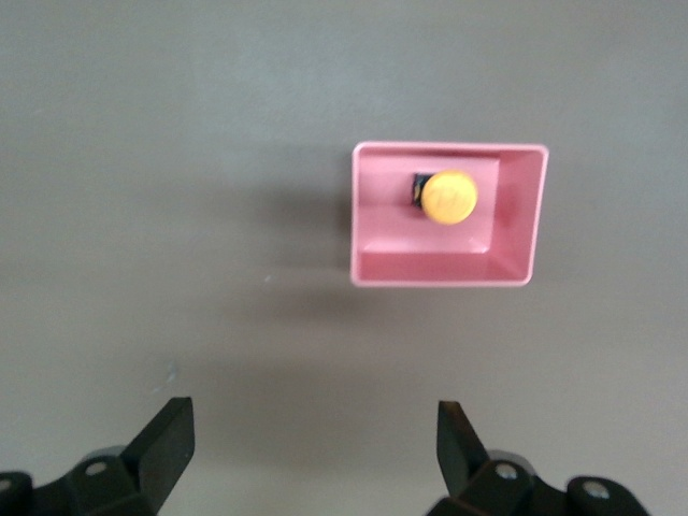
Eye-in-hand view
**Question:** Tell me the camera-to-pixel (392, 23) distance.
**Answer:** Around 34.1 cm

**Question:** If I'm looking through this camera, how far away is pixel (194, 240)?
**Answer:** Around 38.3 cm

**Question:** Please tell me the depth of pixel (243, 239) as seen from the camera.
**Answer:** Around 38.5 cm

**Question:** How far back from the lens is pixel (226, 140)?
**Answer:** Around 36.1 cm

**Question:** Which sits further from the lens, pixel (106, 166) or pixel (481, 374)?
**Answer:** Pixel (481, 374)

